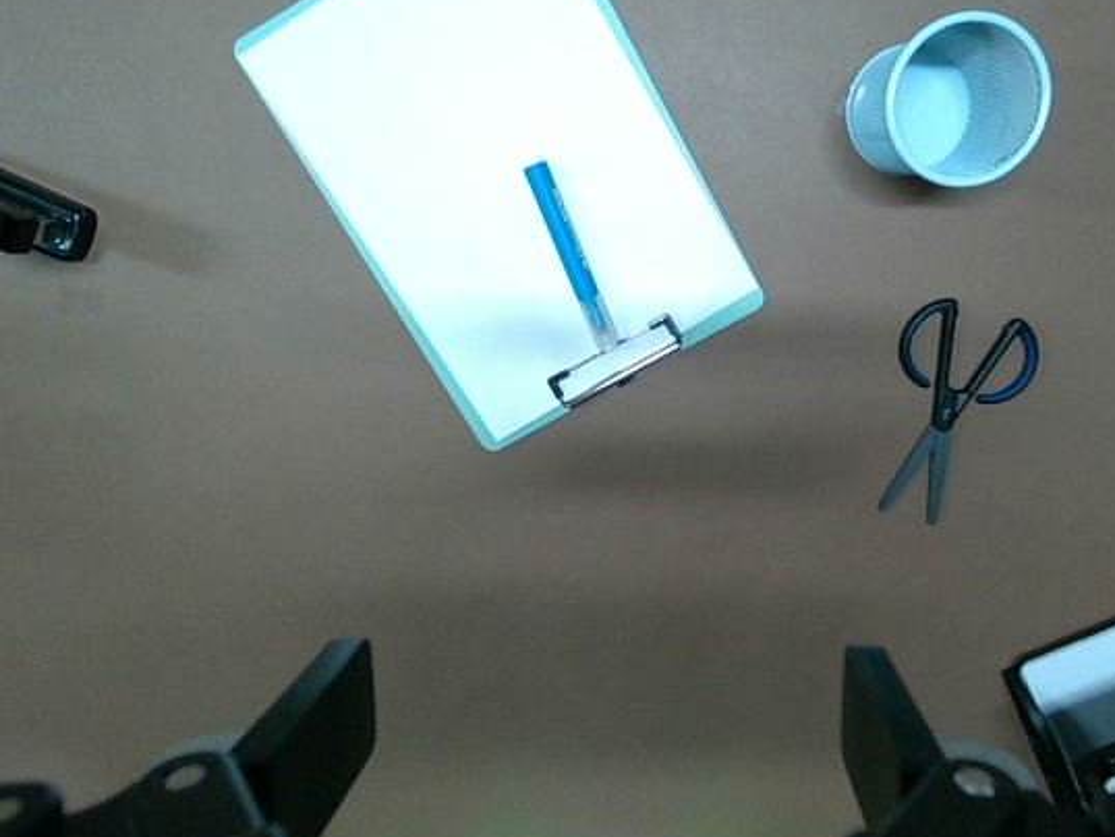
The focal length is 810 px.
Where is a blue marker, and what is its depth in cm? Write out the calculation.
Location: (541, 179)
Opposite edges: (534, 164), (610, 347)
Size in the image = √((610 - 534)² + (347 - 164)²) = 198 px
True size ≈ 13.0 cm
Depth = focal length · true size / size in the image = 810 · 13.0 / 198 = 53.2 cm
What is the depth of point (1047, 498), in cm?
58.7
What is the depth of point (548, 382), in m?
0.55
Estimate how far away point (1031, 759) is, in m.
0.64
